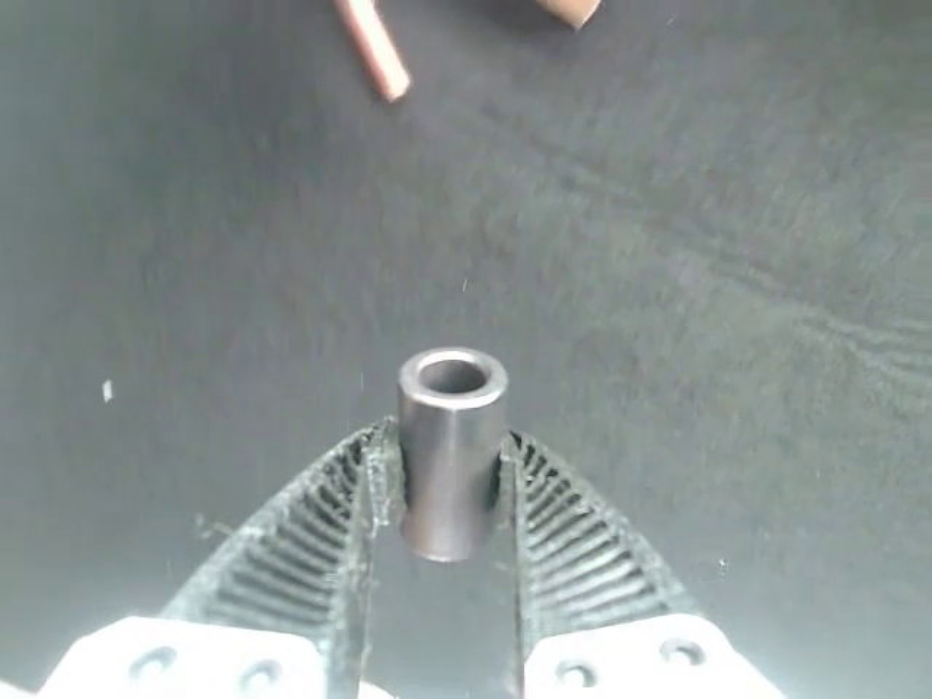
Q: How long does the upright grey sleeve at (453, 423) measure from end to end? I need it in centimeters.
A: 4.2
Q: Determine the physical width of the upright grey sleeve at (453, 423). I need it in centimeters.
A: 1.8
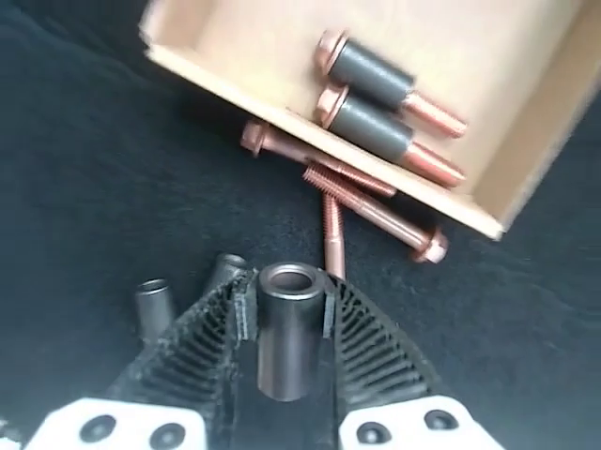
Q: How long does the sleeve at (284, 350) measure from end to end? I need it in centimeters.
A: 4.2
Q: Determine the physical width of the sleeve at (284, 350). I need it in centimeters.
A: 1.9
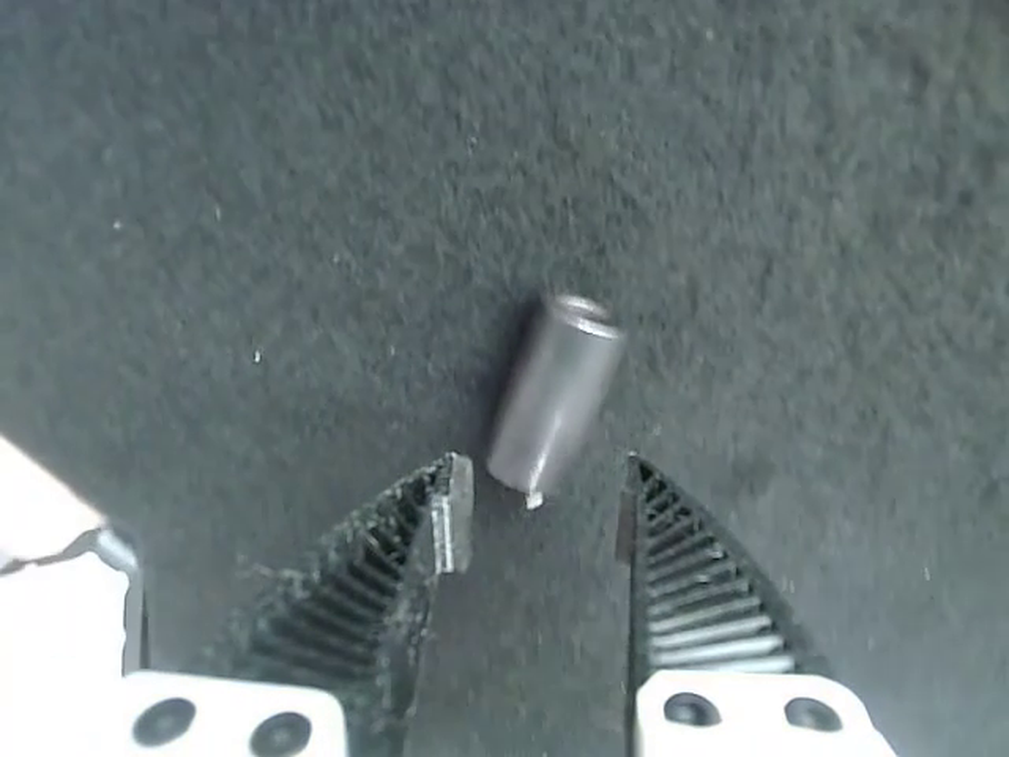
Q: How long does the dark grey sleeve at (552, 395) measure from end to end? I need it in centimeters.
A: 4.1
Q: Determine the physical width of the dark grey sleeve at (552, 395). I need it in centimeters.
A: 1.9
